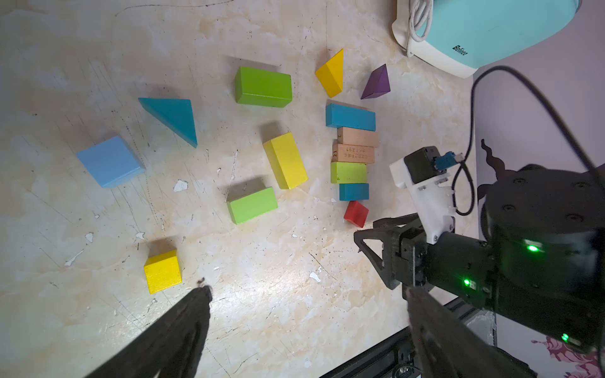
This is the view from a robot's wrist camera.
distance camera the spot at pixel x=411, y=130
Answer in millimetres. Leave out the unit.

418

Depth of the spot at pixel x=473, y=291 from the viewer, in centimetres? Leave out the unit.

19.1

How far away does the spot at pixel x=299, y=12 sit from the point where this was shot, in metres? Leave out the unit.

0.296

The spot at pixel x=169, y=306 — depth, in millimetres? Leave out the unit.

213

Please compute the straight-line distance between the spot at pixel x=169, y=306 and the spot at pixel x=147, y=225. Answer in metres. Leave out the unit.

0.081

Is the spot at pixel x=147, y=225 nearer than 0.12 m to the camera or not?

No.

